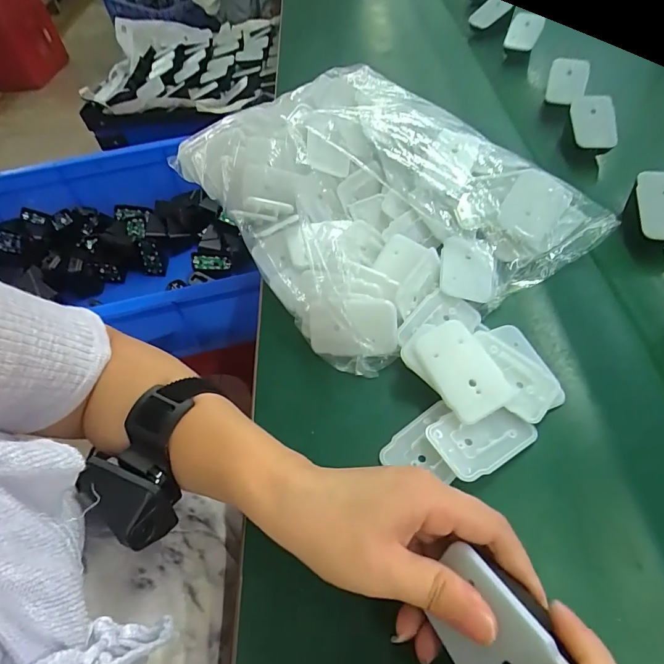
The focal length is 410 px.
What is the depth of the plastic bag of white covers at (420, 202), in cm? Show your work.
Endpoints: (302, 84), (480, 320)
True size ~ 28.7 cm
Size in pixels = sqrt((480 - 302)**2 + (320 - 84)**2) = 296 px
Depth = focal length * true size / size in pixels = 410 * 28.7 / 296 = 39.8 cm
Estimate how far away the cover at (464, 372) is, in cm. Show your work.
Endpoints: (429, 329), (492, 412)
True size ~ 7.3 cm
Size in pixels = sqrt((492 - 429)**2 + (412 - 329)**2) = 104 px
Depth = focal length * true size / size in pixels = 410 * 7.3 / 104 = 28.8 cm
